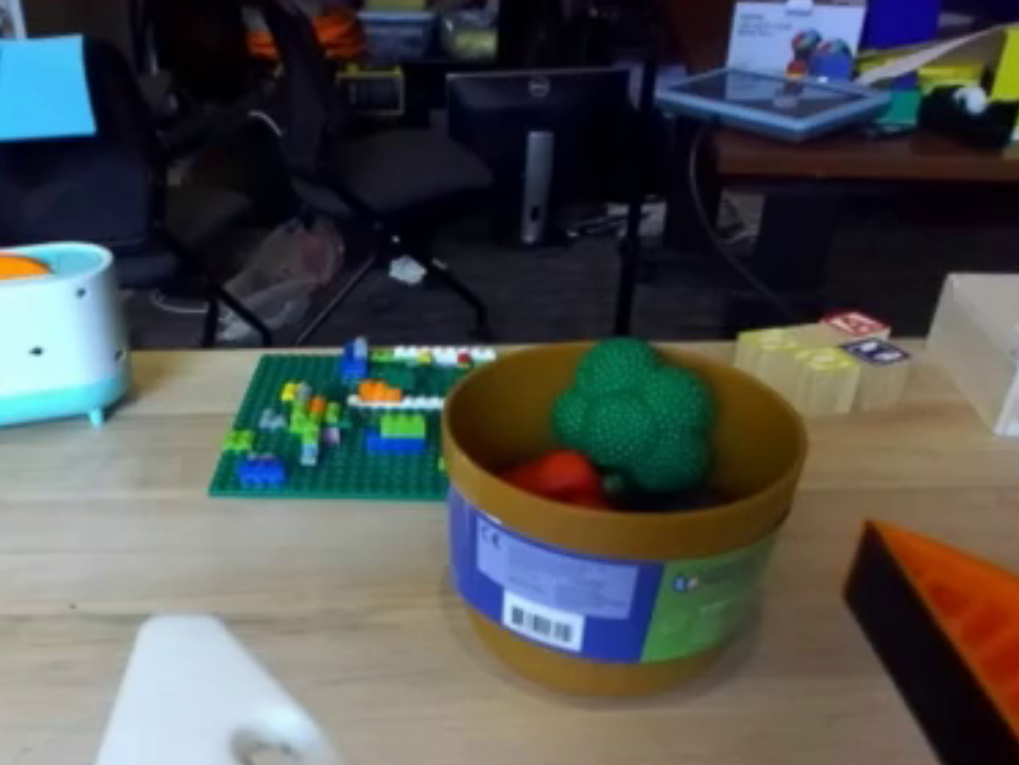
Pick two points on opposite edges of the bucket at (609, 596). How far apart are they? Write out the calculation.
Actual span ≈ 12.4 cm
Edges: (450, 519), (782, 519)
Span in pixels = 782 - 450 = 332 px
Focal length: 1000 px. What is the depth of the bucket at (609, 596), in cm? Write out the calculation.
Distance from the camera = focal length · actual span / span in pixels = 1000 · 12.4 / 332 = 37.3 cm
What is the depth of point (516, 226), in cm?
317.4
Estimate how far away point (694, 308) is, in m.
2.65
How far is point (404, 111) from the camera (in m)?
3.10
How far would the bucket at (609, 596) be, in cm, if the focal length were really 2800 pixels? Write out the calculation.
Distance from the camera = focal length · actual span / span in pixels = 2800 · 12.4 / 332 = 104.6 cm
